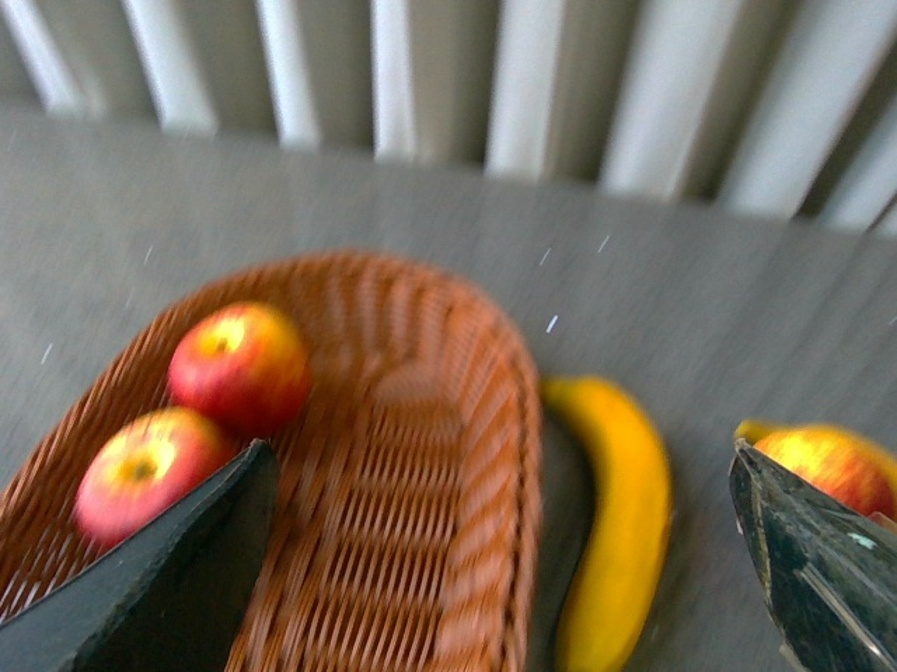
In the gripper's forward direction, the gap from the tips to the apple at [160, 455] measures 11.9 cm.
In the gripper's forward direction, the gap from the tips to the banana at [618, 573] measures 9.9 cm.
In the gripper's forward direction, the gap from the tips to the brown wicker basket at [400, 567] measures 11.2 cm.
In the plane perpendicular to the gripper's axis, the tool must move to align with the banana at [618, 573] by 7.4 cm to the right and 16.0 cm down.
Before approaching the brown wicker basket, the arm must first move 3.3 cm to the left and 17.1 cm down.
Centering the tool tip on the apple at [160, 455] calls for a sideways translation of 14.1 cm to the left.
